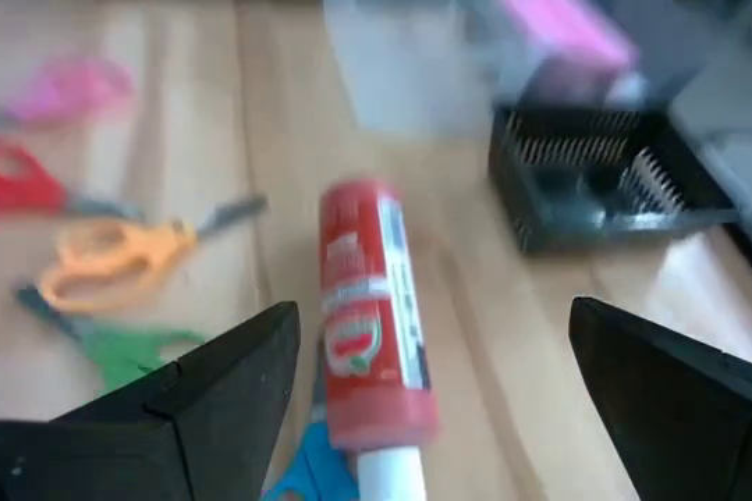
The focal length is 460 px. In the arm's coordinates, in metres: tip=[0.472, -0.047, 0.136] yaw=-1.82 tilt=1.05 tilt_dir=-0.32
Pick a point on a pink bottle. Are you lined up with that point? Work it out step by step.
Pink bottle: pixel (382, 402)
Where the gripper would land if lowered vertically: (395, 450)
Gap right in the picture: about -0.007 m
Gap up in the picture: about 0.016 m
Picture right, in the arm's axes = (cos(yaw), sin(yaw)) = (cos(-1.82), sin(-1.82)) = (-0.247, -0.969)
Picture up, in the arm's axes = (-sin(yaw), cos(yaw)) = (0.969, -0.247)
Move = gap right * picture right + gap up * picture up = -0.007 * (-0.247, -0.969) + 0.016 * (0.969, -0.247) = (0.017, 0.003) m
New position = tip + move = (0.472, -0.047) + (0.017, 0.003) = (0.489, -0.044) m
Length of the move = sqrt(0.017^2 + 0.003^2) = 0.017 m
Lined up (within 0.02 m)? 0.017 < 0.02, so yes
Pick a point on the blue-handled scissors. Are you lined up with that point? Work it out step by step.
Blue-handled scissors: pixel (316, 478)
Where the gripper would land if lowered vertically: (395, 450)
Gap right in the picture: about -0.032 m
Gap up in the picture: about -0.005 m
Picture right, in the arm's axes = (cos(yaw), sin(yaw)) = (cos(-1.82), sin(-1.82)) = (-0.247, -0.969)
Picture up, in the arm's axes = (-sin(yaw), cos(yaw)) = (0.969, -0.247)
Move = gap right * picture right + gap up * picture up = -0.032 * (-0.247, -0.969) + (-0.005) * (0.969, -0.247) = (0.003, 0.032) m
New position = tip + move = (0.472, -0.047) + (0.003, 0.032) = (0.475, -0.015) m
Length of the move = sqrt(0.003^2 + 0.032^2) = 0.032 m
Lined up (within 0.02 m)? 0.032 >= 0.02, so no
